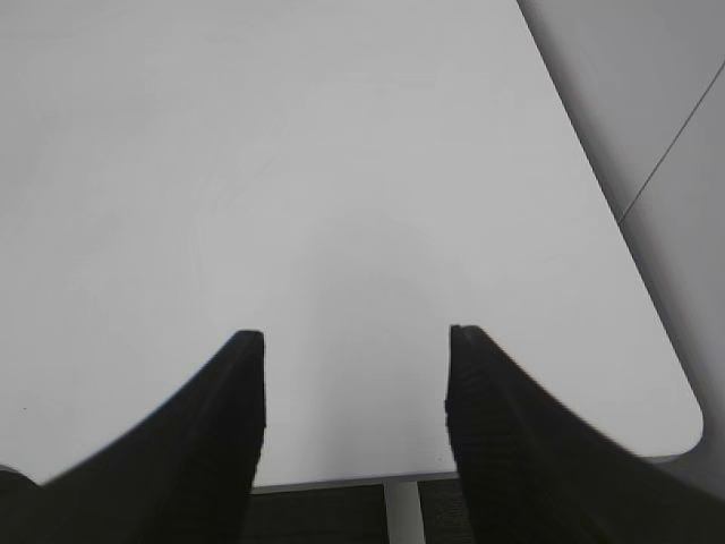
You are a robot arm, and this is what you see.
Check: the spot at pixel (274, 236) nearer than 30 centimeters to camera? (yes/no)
No.
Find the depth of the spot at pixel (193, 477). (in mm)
72 millimeters.
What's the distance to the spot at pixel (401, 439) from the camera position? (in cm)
34.9 centimeters.
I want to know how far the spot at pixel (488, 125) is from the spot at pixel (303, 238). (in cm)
22.1 centimeters.
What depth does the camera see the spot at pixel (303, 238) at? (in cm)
43.7 centimeters.
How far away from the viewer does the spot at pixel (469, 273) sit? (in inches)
16.8 inches.
